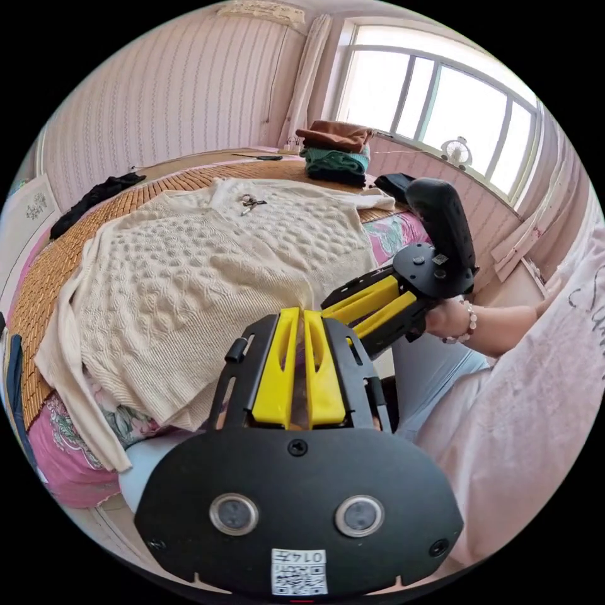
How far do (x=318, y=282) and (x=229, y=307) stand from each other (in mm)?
138

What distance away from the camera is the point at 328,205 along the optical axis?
1.381 ft

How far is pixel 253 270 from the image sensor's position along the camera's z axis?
23.3 centimetres

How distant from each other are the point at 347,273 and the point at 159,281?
0.302m

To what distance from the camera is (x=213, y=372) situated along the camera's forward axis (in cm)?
17.4

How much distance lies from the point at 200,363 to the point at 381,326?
18.4cm

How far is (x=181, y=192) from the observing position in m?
0.420

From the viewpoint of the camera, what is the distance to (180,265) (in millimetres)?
219

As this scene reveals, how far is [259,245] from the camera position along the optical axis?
26.1 cm

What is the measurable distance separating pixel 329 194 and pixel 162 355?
0.577 metres

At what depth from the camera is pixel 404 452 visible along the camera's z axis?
41 millimetres

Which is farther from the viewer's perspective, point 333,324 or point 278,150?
point 278,150

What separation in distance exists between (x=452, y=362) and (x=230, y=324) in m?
0.411

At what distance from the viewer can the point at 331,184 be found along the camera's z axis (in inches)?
26.22

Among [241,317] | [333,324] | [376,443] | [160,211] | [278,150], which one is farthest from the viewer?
[278,150]

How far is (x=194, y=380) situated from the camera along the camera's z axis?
0.524 ft

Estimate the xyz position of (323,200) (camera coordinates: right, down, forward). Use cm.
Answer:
(5.3, -30.1, 44.1)

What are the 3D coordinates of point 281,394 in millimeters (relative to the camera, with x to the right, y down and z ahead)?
(-10, 35, 67)

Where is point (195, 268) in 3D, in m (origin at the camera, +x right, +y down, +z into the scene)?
(-0.154, -0.056, 0.218)

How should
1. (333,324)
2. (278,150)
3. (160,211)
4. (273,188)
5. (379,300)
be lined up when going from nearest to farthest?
(333,324) < (379,300) < (160,211) < (273,188) < (278,150)

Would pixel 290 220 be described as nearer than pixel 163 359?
No

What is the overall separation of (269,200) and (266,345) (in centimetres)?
43.8

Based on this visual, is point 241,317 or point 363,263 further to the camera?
point 363,263
